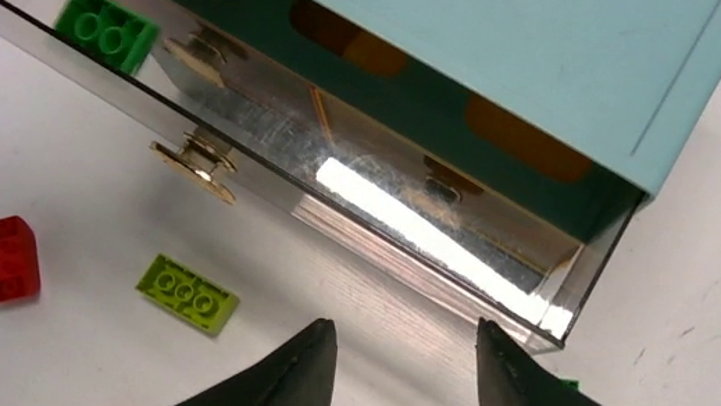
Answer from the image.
Toward the small dark green lego at pixel (x=109, y=32), the green brick at pixel (x=197, y=301) must move in the image in this vertical direction: up.
Best lateral move for the gripper to line up with the small dark green lego at pixel (x=109, y=32): left.
Relative to the small dark green lego at pixel (x=109, y=32), the green brick at pixel (x=197, y=301) in camera depth is farther.
